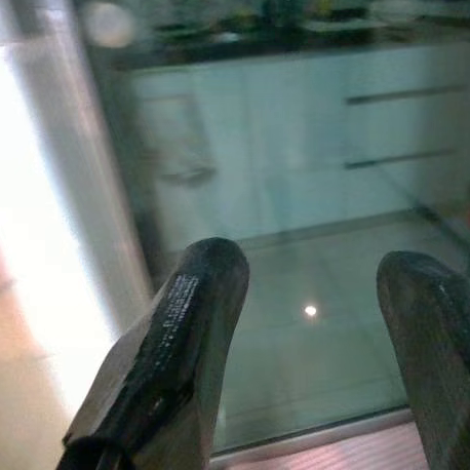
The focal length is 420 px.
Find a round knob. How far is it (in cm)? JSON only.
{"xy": [107, 24], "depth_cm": 44.5}
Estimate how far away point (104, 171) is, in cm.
47.3
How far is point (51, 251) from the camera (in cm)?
36.2
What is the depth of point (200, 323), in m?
0.065
